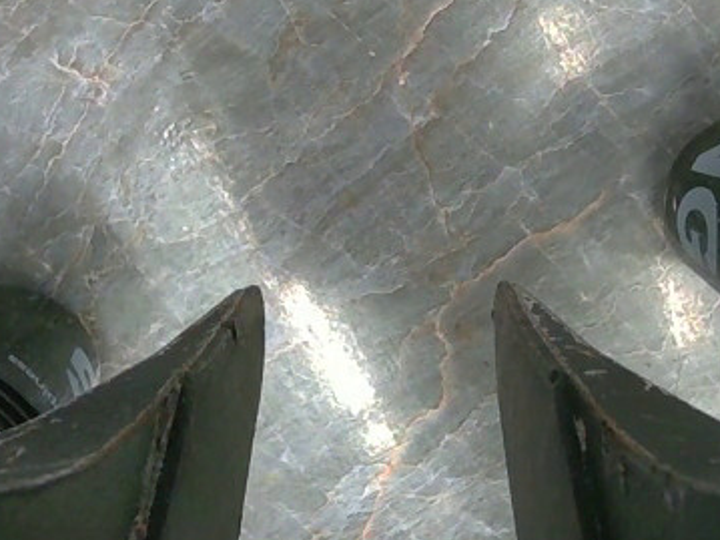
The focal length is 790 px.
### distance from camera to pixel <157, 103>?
Approximately 0.28 metres.

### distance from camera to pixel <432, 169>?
Approximately 0.29 metres.

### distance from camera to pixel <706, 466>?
Approximately 0.07 metres.

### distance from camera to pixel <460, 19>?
Approximately 0.28 metres.

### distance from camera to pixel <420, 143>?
Approximately 0.29 metres.

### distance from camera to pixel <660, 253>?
Approximately 0.31 metres.

